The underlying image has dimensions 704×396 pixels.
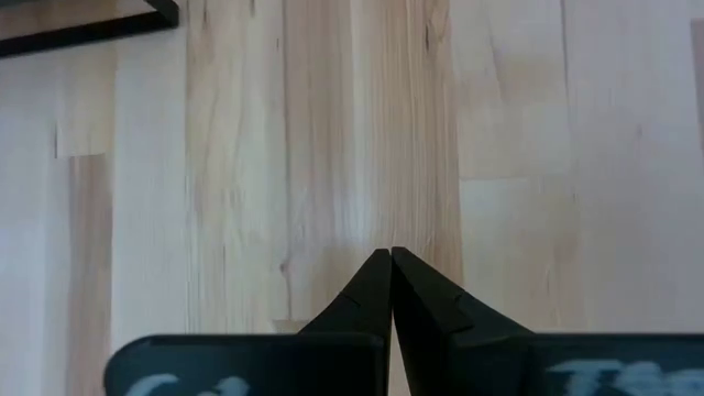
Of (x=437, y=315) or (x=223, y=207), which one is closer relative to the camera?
(x=437, y=315)

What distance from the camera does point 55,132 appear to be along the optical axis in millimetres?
199

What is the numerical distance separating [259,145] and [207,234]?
5.1cm

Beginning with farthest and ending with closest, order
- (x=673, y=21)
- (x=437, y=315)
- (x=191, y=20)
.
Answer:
(x=191, y=20), (x=673, y=21), (x=437, y=315)

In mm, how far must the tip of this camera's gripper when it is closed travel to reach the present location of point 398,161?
61

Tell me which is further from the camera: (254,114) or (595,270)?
(254,114)

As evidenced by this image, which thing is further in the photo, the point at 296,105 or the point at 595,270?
the point at 296,105

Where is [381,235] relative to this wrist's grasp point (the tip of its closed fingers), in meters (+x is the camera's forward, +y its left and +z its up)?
(0.047, -0.001, 0.004)

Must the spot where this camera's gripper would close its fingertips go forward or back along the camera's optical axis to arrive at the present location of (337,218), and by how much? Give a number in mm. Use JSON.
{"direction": "forward", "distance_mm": 52}

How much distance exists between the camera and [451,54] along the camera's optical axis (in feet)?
0.511

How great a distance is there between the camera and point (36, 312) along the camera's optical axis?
0.637 ft

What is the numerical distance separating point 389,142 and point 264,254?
78mm

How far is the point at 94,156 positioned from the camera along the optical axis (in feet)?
0.632

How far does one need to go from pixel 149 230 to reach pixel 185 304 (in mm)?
43

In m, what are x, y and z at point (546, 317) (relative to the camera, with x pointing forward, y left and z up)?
(0.141, -0.076, -0.046)

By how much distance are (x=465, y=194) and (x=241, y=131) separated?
0.110 m

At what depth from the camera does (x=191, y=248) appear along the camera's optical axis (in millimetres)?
177

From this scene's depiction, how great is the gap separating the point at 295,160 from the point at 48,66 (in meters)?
0.164

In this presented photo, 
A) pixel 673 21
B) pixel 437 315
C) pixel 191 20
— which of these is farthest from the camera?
pixel 191 20

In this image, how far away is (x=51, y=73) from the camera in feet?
0.666

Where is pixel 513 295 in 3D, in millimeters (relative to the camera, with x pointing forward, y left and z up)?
(144, -64, -38)

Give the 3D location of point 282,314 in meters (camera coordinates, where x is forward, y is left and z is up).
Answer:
(0.164, 0.034, -0.052)

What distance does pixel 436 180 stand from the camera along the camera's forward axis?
6.04 inches

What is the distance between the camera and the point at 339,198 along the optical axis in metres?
0.162

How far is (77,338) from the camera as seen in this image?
188 mm

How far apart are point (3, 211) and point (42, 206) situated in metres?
0.027

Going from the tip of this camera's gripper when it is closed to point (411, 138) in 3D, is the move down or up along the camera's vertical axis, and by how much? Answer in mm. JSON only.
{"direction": "up", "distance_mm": 47}
